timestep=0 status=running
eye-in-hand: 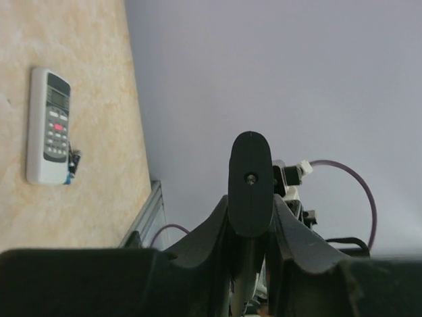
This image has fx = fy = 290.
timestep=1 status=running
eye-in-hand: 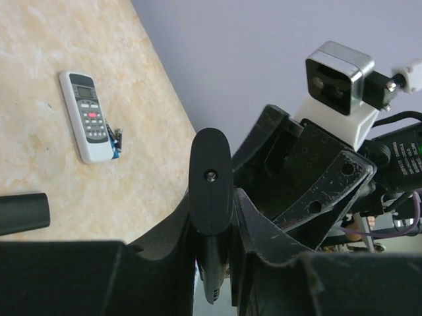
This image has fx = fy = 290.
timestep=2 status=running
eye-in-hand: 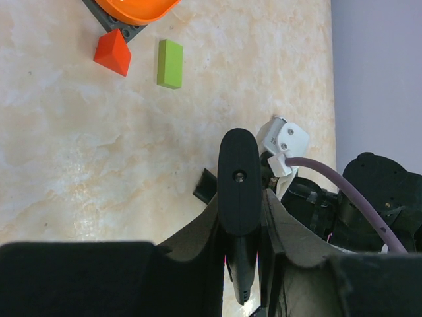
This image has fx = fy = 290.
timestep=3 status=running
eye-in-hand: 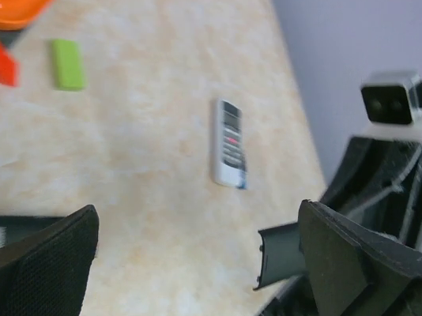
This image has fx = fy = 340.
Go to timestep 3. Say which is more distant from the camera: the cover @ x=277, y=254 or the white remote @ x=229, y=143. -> The white remote
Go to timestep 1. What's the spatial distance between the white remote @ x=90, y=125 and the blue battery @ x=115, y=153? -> Roughly 6.5 cm
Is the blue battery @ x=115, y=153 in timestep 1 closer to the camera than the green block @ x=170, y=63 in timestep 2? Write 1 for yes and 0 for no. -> 0
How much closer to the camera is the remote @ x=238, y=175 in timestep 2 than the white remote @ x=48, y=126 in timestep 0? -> 23.1 cm
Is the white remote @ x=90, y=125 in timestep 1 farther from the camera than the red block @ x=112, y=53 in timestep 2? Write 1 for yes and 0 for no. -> 1
